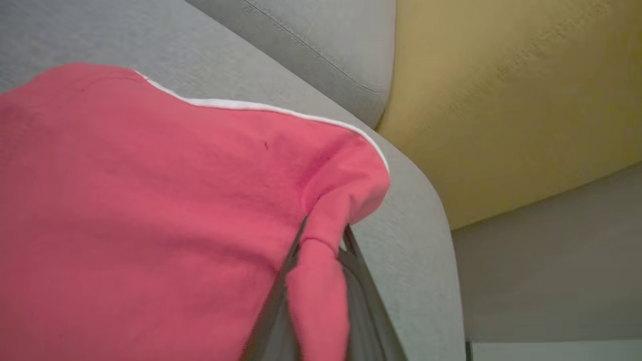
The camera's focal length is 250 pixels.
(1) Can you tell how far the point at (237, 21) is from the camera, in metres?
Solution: 0.336 m
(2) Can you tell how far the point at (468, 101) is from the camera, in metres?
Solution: 0.347 m
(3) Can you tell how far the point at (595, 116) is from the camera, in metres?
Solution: 0.303 m
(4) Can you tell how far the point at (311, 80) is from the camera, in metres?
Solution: 0.383 m
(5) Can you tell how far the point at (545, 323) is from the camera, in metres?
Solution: 0.449 m
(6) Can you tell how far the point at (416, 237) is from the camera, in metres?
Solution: 0.246 m
